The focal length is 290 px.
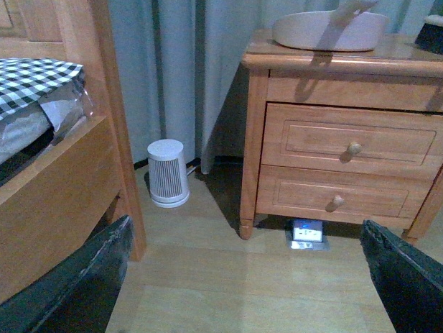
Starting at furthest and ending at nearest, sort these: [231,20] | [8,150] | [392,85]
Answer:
1. [231,20]
2. [392,85]
3. [8,150]

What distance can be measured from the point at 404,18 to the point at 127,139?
0.781m

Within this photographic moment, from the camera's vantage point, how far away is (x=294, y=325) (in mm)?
621

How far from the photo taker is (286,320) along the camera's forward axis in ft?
2.074

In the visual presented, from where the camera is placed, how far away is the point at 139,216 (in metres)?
0.694

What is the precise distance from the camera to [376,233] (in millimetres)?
92

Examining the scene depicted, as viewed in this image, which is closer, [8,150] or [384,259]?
[384,259]

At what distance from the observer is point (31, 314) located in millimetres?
59

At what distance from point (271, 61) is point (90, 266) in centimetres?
53.1

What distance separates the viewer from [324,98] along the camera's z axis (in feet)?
1.860

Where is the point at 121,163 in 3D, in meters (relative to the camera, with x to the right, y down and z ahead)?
(-0.205, -0.006, 0.588)

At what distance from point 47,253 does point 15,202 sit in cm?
9.0

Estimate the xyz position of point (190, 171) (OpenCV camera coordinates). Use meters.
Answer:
(-0.118, 0.019, 1.094)

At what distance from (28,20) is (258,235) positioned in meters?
0.717

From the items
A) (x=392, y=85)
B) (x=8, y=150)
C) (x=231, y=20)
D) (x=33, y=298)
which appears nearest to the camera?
(x=33, y=298)

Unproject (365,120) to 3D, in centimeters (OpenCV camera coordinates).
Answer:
(29.4, -9.3, 58.4)

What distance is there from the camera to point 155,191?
92.8cm

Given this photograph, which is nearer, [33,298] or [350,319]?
[33,298]

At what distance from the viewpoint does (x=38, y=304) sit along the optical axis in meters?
0.061

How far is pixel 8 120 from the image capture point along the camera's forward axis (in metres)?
0.363

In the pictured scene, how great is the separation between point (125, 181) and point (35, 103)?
0.246m

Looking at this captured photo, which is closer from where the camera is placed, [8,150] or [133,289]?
[8,150]

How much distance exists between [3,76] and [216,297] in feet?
1.965
